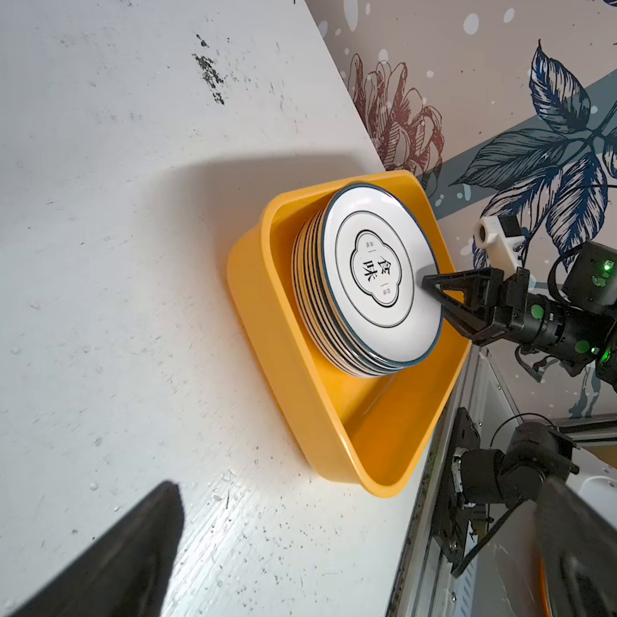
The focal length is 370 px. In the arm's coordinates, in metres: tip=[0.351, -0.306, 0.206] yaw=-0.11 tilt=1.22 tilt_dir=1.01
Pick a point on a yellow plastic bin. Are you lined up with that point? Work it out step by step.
Yellow plastic bin: pixel (362, 423)
Where the gripper would land if it went straight down: (76, 513)
Offset right in the picture ≈ 0.239 m
Offset up in the picture ≈ 0.080 m
Picture right, in the arm's axes = (cos(yaw), sin(yaw)) = (cos(-0.11), sin(-0.11)) = (0.994, -0.110)
Picture up, in the arm's axes = (-sin(yaw), cos(yaw)) = (0.110, 0.994)
Move = offset right · picture right + offset up · picture up = 0.239 · (0.994, -0.110) + 0.080 · (0.110, 0.994) = (0.246, 0.053) m
Goal = tip + move = (0.351, -0.306) + (0.246, 0.053) = (0.597, -0.253) m
Distance to move = √(0.246² + 0.053²) = 0.252 m
Lined up (within 0.02 m)? 0.252 ≥ 0.02, so no
